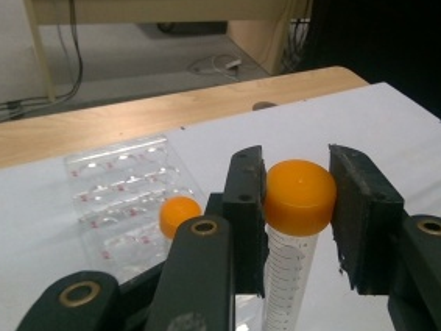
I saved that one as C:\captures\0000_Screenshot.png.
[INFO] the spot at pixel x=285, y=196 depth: 9 cm.
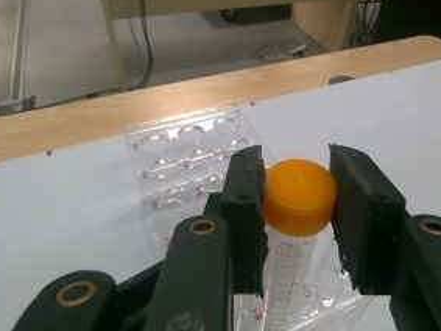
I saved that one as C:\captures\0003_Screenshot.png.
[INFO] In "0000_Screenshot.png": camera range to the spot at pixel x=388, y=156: 43 cm.
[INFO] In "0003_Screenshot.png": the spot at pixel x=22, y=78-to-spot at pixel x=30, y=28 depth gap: 40 cm.
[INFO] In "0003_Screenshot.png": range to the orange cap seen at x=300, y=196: 9 cm.
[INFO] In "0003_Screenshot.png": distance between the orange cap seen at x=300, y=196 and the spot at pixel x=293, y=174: 1 cm.
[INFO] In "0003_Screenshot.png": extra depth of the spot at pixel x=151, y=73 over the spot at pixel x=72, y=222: 147 cm.
